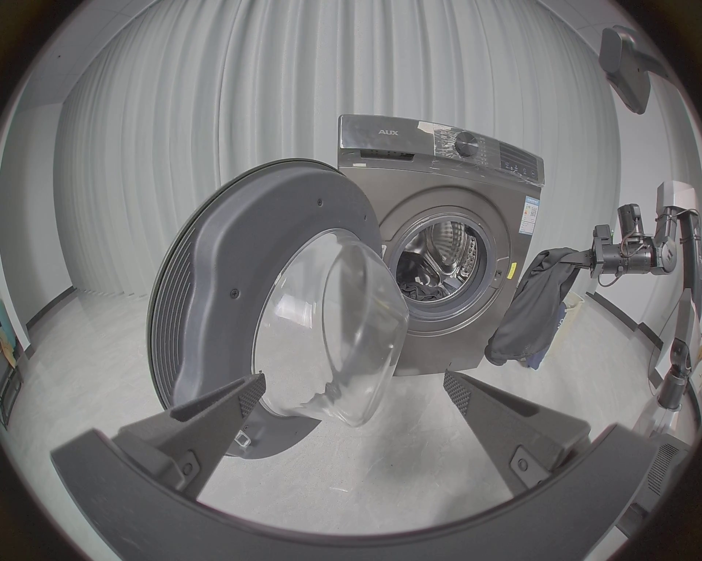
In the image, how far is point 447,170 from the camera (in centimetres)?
37.4

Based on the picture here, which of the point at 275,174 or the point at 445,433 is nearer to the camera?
the point at 275,174

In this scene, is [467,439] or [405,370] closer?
[467,439]

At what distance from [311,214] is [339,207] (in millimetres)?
56

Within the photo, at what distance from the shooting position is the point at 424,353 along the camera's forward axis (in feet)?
2.071

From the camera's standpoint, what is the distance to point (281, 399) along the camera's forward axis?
0.184 metres

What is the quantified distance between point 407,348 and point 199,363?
61.9 centimetres

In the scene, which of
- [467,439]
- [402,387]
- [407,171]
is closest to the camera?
[407,171]

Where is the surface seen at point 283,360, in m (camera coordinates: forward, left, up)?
(0.173, 0.066, -0.079)

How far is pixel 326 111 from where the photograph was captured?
2.282 ft

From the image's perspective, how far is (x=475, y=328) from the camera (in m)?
0.582

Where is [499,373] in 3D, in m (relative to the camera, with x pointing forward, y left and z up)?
(0.664, -0.671, -0.422)

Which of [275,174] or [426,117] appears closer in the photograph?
[275,174]

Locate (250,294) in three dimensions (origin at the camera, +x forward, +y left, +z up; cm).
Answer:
(14.4, 8.2, -1.2)

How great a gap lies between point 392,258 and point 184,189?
116.9cm

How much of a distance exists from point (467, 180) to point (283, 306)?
0.483m

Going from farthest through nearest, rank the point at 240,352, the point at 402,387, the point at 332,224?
the point at 402,387
the point at 332,224
the point at 240,352

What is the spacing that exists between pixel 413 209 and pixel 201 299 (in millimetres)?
450

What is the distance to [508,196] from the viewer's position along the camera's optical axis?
39.0 centimetres

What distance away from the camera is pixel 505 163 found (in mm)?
348

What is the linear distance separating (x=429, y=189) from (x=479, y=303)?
15.70 inches

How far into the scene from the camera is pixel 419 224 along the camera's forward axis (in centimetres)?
44.2

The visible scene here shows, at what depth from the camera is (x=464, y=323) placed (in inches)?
22.62
